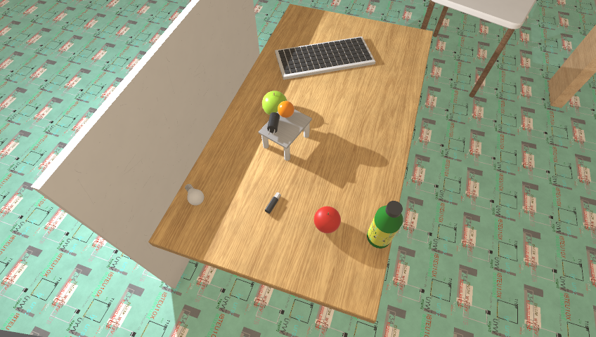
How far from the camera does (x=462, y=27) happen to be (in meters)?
2.221

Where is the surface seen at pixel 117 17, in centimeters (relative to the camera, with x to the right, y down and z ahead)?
(-123.0, -103.4, 230.3)

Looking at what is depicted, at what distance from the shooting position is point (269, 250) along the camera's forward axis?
0.760 metres

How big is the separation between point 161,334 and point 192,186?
2.500 feet

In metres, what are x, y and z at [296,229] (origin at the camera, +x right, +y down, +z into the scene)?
(-0.002, 0.142, 0.787)

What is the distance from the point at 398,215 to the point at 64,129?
1849mm

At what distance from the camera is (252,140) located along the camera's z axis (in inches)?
36.47

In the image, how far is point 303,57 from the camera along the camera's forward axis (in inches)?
42.47

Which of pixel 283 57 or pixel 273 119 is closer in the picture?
pixel 273 119

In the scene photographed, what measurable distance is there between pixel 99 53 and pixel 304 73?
1.697 m

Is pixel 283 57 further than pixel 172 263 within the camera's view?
No

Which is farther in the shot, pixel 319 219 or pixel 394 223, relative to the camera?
pixel 319 219

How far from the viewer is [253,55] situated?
1.468m

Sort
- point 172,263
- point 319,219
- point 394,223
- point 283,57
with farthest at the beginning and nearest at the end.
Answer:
point 172,263 → point 283,57 → point 319,219 → point 394,223

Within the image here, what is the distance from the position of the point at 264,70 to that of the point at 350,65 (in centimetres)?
27.2

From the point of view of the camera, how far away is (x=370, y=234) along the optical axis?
74.6cm

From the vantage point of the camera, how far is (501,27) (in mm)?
2218

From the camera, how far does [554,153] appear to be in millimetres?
1681

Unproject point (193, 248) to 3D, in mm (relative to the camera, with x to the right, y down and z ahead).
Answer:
(-236, 182, 764)

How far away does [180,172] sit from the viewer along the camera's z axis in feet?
3.750

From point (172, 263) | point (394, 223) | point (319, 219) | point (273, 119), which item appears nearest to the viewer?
point (394, 223)

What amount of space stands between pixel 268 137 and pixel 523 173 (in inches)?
54.96

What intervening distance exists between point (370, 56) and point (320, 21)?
25.8cm
